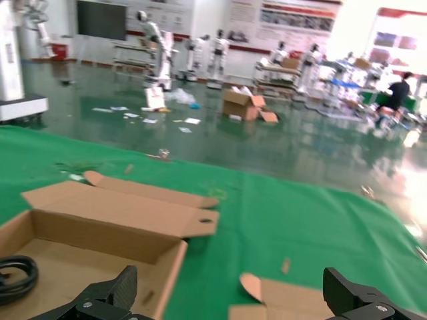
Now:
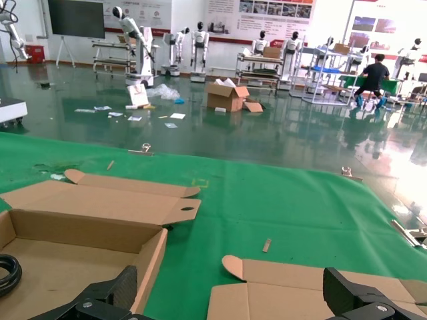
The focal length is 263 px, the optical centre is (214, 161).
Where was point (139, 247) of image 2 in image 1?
[156, 258]
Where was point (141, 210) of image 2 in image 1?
[160, 219]
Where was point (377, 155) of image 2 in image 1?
[392, 174]
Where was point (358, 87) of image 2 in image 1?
[377, 103]
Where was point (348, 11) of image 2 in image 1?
[370, 26]
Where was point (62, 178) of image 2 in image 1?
[81, 179]
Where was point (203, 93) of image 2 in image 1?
[219, 100]
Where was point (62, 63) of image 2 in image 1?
[83, 62]
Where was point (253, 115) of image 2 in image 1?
[267, 124]
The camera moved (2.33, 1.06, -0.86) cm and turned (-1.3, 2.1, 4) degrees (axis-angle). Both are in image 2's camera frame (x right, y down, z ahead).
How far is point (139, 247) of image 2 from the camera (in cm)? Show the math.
Match in image 1: (156, 258)
Lens distortion: small
With the camera's turn undone = (156, 258) rotated by (1.3, -2.1, -4) degrees = (153, 256)
Shift in x = 153 − 139 = 14 px
Pixels from centre = 153 − 214 = -61 px
Depth = (focal length × move right − pixels from centre × move ahead) ÷ shift = (263 × 2.33 − (-61) × (-0.86)) ÷ 14 = (612.79 − 52.46) ÷ 14 = 560.33 ÷ 14 = 40.0 cm
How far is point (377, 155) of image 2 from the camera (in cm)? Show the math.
Match in image 1: (392, 174)
Lens distortion: small
With the camera's turn undone = (392, 174) rotated by (1.3, -2.1, -4) degrees = (378, 156)
Shift in x = 378 − 377 = 1 px, too small to triangulate
Depth ≈ 347.7 cm
